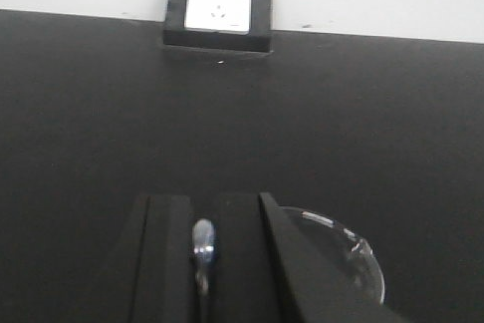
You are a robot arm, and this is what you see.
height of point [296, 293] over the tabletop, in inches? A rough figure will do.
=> It's 8 inches up.
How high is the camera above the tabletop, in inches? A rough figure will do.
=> It's 10 inches up.
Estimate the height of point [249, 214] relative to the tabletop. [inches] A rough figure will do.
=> It's 8 inches up.
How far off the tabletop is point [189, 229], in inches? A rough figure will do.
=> Its height is 8 inches.
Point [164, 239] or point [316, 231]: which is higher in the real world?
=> It's point [164, 239].
